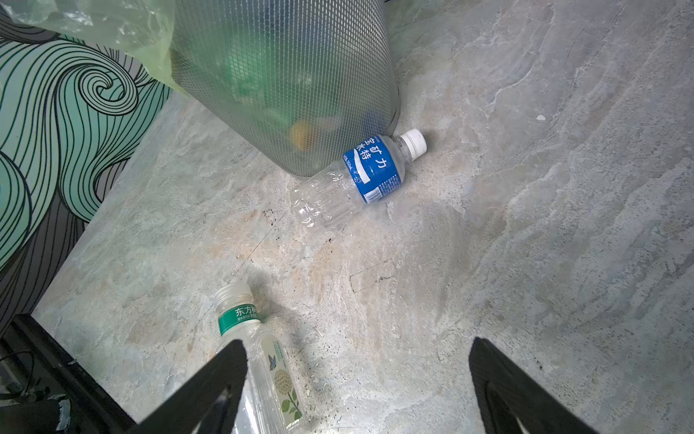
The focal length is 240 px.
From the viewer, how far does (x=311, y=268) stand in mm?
304

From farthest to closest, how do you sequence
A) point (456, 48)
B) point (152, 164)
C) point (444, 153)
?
point (152, 164) > point (456, 48) > point (444, 153)

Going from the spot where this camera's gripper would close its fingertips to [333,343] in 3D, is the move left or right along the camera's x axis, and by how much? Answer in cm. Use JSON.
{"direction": "left", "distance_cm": 2.3}

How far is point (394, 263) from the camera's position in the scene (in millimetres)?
271

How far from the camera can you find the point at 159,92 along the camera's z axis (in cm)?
65.4

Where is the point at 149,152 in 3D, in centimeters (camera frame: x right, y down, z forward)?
(-47.1, -13.0, 55.4)

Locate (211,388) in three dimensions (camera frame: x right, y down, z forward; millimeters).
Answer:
(-44, 50, 74)

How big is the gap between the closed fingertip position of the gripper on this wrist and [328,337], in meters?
0.190

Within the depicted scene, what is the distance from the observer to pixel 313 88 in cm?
22.0

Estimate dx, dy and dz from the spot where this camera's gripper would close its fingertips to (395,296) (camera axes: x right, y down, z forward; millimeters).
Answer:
(43, 31, 164)

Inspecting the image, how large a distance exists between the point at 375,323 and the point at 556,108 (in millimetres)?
300

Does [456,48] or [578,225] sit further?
[456,48]

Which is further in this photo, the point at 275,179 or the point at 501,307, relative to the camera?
the point at 275,179

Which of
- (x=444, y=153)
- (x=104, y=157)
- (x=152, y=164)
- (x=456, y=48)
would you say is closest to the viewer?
(x=444, y=153)

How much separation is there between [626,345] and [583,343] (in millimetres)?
27

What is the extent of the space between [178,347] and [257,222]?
0.606 ft

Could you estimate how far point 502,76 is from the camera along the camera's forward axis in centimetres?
31.4

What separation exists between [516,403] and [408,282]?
0.632 feet

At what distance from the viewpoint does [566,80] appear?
28.3 cm

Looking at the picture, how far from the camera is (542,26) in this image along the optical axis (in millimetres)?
321

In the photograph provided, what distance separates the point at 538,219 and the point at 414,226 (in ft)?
0.391

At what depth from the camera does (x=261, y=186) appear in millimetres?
389

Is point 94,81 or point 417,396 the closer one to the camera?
point 417,396

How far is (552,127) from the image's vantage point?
0.268 metres

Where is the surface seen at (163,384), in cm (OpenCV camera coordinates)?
(-25.0, 20.7, 31.6)

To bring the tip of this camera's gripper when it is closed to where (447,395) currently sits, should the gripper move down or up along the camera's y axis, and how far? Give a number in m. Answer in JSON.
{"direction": "down", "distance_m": 0.098}

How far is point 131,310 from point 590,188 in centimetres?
62.1
